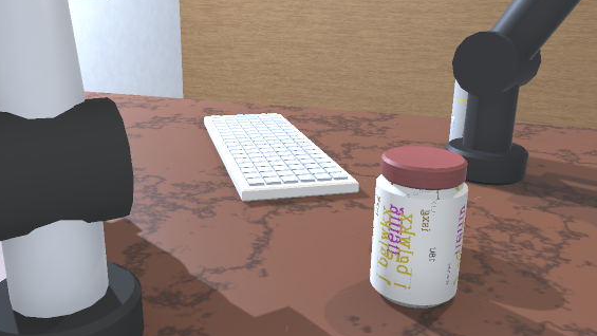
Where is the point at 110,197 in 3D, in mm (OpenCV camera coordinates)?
(-103, 16, 296)

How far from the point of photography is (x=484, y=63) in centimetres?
61.4

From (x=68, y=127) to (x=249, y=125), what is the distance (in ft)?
1.815

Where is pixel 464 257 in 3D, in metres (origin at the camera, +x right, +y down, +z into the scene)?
(0.139, 0.075, 0.467)

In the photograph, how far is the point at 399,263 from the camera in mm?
378

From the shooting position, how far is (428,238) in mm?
367

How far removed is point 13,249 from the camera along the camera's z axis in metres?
0.293

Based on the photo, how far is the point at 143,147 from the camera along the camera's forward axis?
0.766m

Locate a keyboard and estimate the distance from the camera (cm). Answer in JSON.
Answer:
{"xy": [275, 159], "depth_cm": 66.7}

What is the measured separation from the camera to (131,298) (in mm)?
327

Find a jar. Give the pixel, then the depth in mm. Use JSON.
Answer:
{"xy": [418, 225], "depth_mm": 365}

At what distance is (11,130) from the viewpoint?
0.886 feet

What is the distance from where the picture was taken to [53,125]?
0.922 feet
